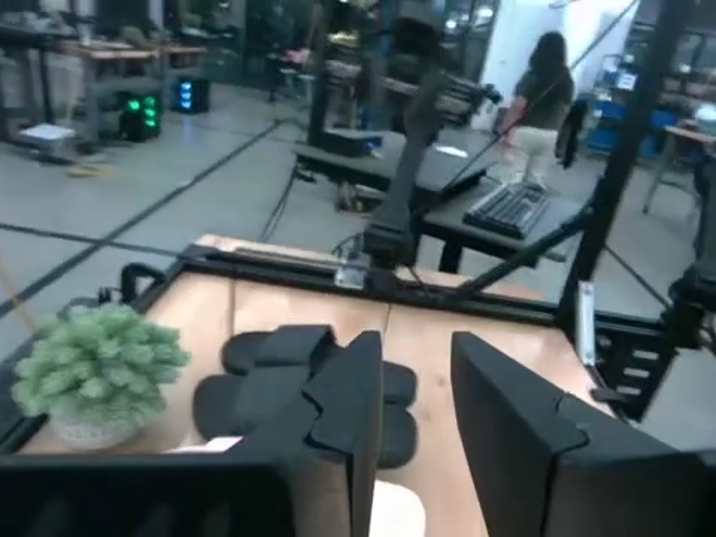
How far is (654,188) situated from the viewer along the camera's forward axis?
509.9 centimetres

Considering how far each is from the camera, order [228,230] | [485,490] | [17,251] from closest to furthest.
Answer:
[485,490] → [17,251] → [228,230]

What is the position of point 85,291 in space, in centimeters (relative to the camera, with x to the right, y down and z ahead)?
(-132.0, 11.3, 238.2)

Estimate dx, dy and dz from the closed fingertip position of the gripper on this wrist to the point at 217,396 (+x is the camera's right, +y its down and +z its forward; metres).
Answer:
(-0.158, 0.110, 0.387)

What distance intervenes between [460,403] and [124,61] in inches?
226.01

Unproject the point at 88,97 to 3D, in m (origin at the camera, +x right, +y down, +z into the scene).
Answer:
(-2.492, -1.583, 4.551)

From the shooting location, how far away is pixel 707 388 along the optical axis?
246.4cm

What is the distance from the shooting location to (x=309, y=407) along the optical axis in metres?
0.070

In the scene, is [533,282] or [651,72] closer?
[651,72]

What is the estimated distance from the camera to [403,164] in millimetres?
883

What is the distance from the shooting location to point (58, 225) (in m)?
2.999

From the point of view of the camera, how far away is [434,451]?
1.900 ft

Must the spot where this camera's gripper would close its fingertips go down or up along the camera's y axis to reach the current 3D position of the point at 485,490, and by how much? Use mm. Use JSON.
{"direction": "down", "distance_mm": 19}

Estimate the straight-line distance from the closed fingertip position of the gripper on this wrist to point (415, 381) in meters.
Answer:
0.487

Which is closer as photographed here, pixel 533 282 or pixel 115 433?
pixel 115 433

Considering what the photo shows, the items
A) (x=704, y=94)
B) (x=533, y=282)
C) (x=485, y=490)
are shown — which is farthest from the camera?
(x=704, y=94)

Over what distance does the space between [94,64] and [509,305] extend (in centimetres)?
496.9

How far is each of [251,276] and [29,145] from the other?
4.315 m

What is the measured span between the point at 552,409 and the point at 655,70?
2.758 feet

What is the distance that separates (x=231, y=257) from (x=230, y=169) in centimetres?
386.5

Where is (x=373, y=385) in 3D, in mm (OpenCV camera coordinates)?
(3, 20, 81)

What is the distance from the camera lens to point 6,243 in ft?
8.855

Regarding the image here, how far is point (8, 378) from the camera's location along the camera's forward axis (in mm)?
568

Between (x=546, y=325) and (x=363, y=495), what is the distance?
0.920m

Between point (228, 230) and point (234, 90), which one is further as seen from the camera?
point (234, 90)

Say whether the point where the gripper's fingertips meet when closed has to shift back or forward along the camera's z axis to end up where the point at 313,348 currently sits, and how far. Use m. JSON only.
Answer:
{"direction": "forward", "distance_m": 0.450}

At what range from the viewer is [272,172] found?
4.702 m
